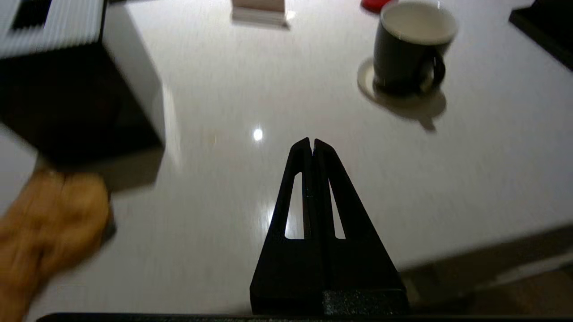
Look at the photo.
Input: Pick the nearer of the pale coaster at pixel (429,104) and the spot at (172,229).
Output: the spot at (172,229)
Input: How far is the pale coaster at pixel (429,104) from the spot at (429,222)? Measure in centimetres.
Output: ~17cm
Input: Which of these is closer to the viewer: the spot at (258,149) or the spot at (429,222)?
Output: the spot at (429,222)
Input: What distance separates the spot at (133,81) from the camera? Measure in centimetres.
Output: ~28cm
Input: Estimate the distance from the camera to the spot at (234,236). Measure in centimetres.
Output: ~29cm
Input: i need the depth for the spot at (184,229)
Measure in centimetres.
Output: ~30cm
Input: I'd like the distance from the camera to the spot at (295,95). Measure in centimetres.
Output: ~40cm
